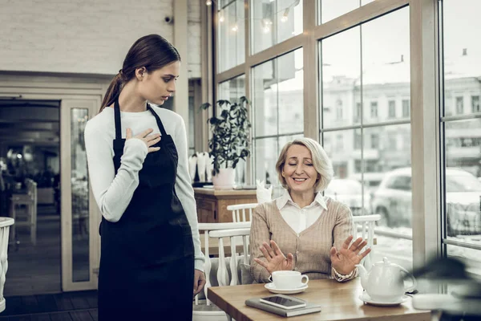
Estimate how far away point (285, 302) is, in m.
1.784
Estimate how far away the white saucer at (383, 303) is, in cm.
182.1
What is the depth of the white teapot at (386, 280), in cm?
180.5
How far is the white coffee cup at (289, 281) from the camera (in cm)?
200.8
